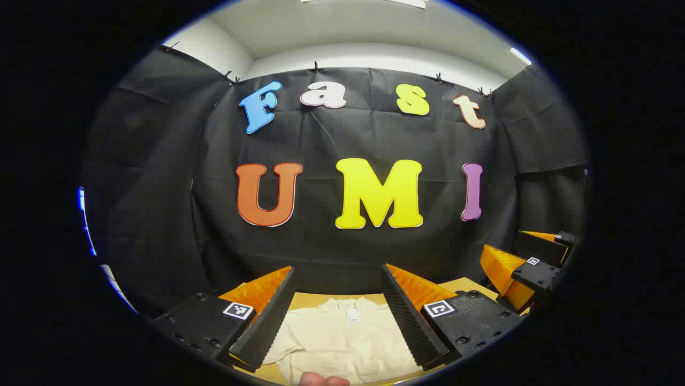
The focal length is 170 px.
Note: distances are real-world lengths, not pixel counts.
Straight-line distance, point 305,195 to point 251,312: 22.8 in.
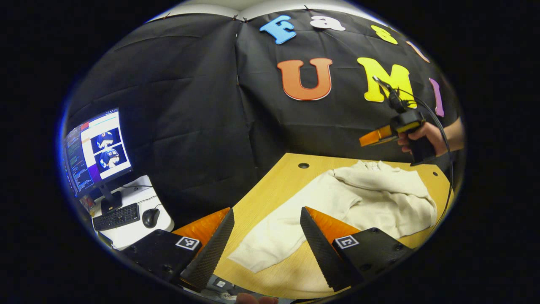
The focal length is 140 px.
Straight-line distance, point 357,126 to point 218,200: 37.4 in.
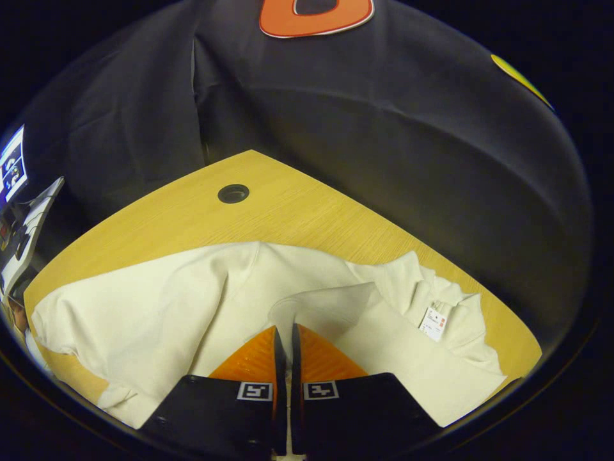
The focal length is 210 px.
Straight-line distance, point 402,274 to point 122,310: 14.0 in.
